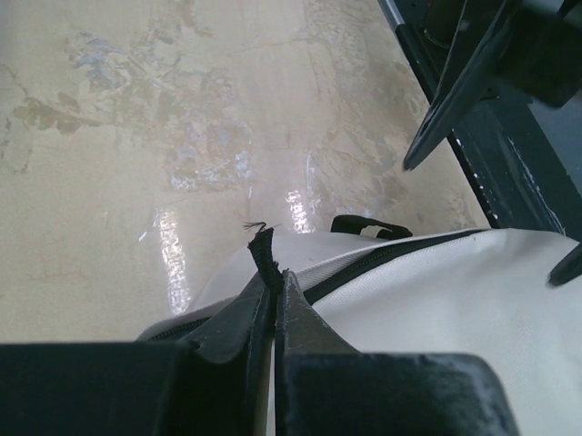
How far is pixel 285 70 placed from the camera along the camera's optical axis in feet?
1.27

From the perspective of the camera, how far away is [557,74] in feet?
0.58

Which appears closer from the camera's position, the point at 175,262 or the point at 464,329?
the point at 464,329

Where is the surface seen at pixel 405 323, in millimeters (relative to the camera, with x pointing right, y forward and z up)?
(61, 199, -58)

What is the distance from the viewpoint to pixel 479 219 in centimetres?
35.8

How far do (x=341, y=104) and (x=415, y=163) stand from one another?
21.0 centimetres

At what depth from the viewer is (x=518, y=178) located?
14.88 inches

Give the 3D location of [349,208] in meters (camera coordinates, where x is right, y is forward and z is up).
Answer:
(0.050, 0.338, 0.012)

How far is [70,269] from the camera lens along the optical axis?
27.7 cm

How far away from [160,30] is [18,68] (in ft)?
0.46

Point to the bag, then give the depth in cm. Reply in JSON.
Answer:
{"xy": [436, 308], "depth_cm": 20.4}

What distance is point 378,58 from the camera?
0.42 m

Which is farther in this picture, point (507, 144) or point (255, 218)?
point (507, 144)

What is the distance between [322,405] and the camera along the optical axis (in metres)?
0.03

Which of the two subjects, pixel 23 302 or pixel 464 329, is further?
pixel 23 302

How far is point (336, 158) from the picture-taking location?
0.36 m

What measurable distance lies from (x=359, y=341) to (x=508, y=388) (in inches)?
3.78

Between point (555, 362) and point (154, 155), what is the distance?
340 millimetres
